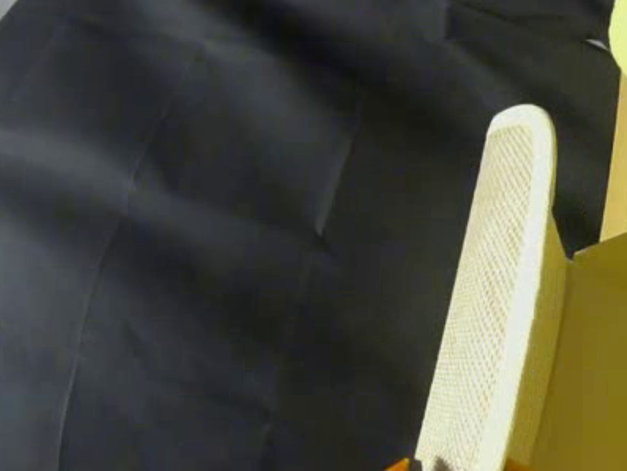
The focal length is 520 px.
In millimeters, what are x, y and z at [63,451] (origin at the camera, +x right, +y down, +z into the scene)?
(-534, 471, 874)

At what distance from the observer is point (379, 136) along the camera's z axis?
97.6 centimetres

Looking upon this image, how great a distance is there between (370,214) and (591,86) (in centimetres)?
55.8

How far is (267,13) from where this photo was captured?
1.01m

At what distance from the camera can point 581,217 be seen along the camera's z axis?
0.95m

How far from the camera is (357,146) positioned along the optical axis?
97.4 cm

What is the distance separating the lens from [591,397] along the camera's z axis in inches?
11.94

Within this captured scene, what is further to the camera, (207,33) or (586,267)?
(207,33)

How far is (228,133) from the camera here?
0.98 m

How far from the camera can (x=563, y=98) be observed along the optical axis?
0.95 meters

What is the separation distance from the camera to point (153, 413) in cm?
89.1

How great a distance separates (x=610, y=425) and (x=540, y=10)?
3.018 ft

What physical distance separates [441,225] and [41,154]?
2.776 ft

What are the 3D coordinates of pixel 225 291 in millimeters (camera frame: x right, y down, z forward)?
(-164, 114, 933)

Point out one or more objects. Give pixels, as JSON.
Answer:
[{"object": "lid", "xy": [499, 293]}]

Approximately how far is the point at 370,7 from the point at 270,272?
62.9cm

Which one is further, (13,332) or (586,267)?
(13,332)
